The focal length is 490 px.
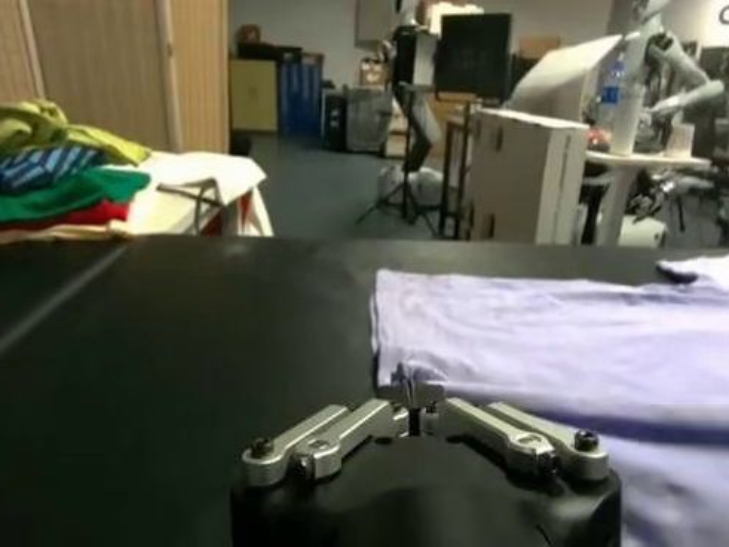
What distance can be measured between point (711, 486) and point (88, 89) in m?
2.251

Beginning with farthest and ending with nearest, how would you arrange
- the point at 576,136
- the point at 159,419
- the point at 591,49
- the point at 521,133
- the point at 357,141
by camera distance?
the point at 357,141, the point at 591,49, the point at 521,133, the point at 576,136, the point at 159,419

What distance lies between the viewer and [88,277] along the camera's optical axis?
481mm

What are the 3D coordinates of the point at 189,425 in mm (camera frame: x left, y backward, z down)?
(102, -289, 89)

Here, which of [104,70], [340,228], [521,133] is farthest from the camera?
[340,228]

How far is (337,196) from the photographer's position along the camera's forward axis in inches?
162.89

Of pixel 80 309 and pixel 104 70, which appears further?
pixel 104 70

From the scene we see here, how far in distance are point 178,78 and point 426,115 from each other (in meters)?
2.184

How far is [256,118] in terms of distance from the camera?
7468 millimetres

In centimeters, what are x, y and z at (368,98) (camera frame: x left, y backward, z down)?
(-6.5, -614.6, -219.6)

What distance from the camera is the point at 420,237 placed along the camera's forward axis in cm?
322.2

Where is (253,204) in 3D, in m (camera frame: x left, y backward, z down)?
(0.263, -1.177, -0.164)

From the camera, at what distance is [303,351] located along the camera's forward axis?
368 millimetres

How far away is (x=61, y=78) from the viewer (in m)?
1.919

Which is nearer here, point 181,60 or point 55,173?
point 55,173

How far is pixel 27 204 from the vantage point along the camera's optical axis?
568mm

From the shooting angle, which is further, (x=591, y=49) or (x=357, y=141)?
(x=357, y=141)

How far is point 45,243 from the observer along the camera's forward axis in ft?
1.844

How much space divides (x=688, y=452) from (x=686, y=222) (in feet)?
13.544

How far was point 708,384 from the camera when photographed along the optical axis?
0.332m

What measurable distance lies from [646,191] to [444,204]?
4.886ft

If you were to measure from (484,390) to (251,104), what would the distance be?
7756mm

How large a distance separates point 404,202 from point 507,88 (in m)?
1.595
